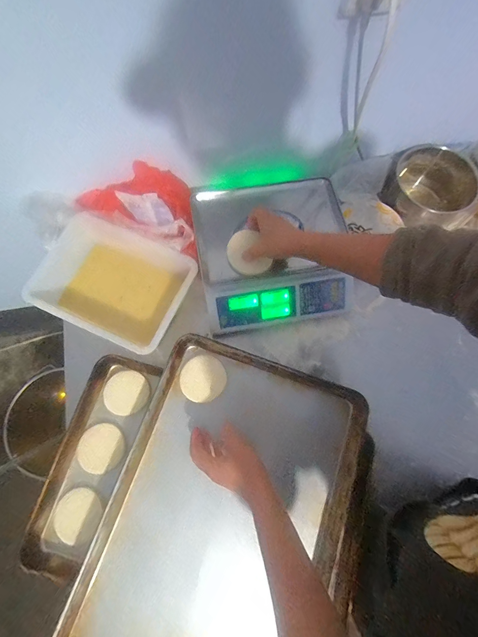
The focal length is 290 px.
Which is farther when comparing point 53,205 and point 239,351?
point 53,205

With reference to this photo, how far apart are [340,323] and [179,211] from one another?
0.46 meters

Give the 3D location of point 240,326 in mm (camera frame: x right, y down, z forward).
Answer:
(4, 18, 672)

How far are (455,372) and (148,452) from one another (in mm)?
700

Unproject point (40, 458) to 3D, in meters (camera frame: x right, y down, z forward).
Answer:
(-0.678, 0.477, 1.002)

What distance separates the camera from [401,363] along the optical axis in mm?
698

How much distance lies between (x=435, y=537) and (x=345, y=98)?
0.71 metres

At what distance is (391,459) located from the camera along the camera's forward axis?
2.040 feet

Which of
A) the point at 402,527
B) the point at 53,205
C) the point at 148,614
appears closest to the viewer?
the point at 402,527

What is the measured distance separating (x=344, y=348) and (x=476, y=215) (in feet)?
1.63

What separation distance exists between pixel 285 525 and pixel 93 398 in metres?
0.45

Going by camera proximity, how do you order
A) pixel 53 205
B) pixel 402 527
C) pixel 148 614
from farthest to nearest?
1. pixel 53 205
2. pixel 148 614
3. pixel 402 527

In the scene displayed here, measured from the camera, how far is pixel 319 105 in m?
0.60

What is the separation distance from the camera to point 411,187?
0.85 m

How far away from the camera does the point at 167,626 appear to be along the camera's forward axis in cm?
51.6

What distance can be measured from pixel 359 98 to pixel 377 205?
0.27 meters

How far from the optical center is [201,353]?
0.63 metres

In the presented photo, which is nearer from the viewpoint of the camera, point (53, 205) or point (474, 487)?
point (474, 487)

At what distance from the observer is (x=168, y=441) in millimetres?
583

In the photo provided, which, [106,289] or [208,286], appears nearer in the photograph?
[208,286]

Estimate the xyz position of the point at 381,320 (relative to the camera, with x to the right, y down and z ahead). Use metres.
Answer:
(0.346, 0.006, 0.717)

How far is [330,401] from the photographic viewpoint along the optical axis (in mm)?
598

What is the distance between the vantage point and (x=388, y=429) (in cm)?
64.7
